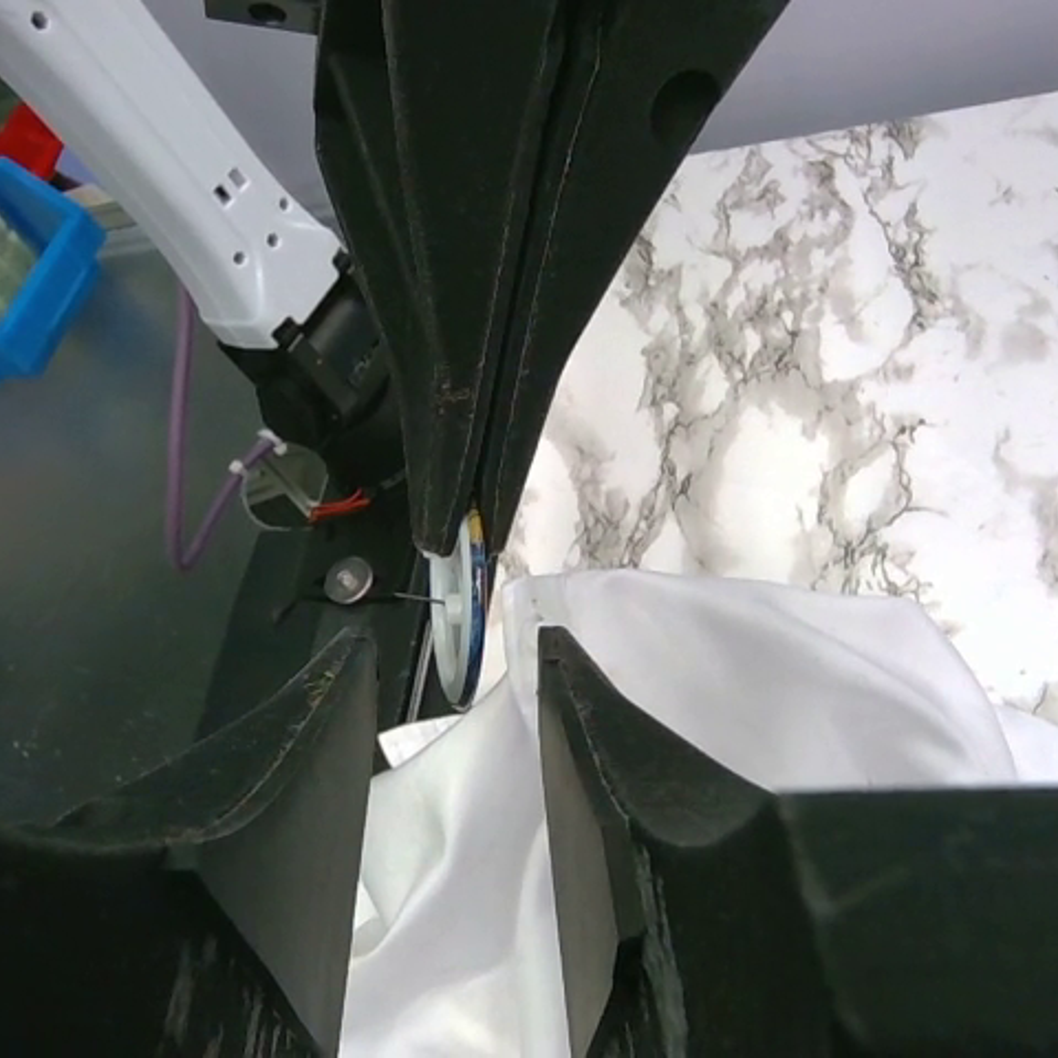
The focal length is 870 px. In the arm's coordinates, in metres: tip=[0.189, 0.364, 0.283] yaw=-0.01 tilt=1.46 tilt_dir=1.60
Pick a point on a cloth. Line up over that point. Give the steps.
Cloth: pixel (810, 693)
Going straight down, the gripper lands at: (455, 648)
Offset right in the picture ~ 0.069 m
Offset up in the picture ~ 0.046 m (as if seen from straight overhead; perspective puts the point's pixel below the landing spot)
Picture right, in the arm's axes = (cos(yaw), sin(yaw)) = (cos(-0.01), sin(-0.01)) = (1.000, -0.010)
Picture up, in the arm's axes = (-sin(yaw), cos(yaw)) = (0.010, 1.000)
Move = offset right * picture right + offset up * picture up = 0.069 * (1.000, -0.010) + 0.046 * (0.010, 1.000) = (0.069, 0.045) m
Goal = tip + move = (0.189, 0.364) + (0.069, 0.045) = (0.258, 0.409) m
Length of the move = sqrt(0.069**2 + 0.045**2) = 0.082 m
Lined up to begin with (within 0.02 m)? 0.082 >= 0.02, so no
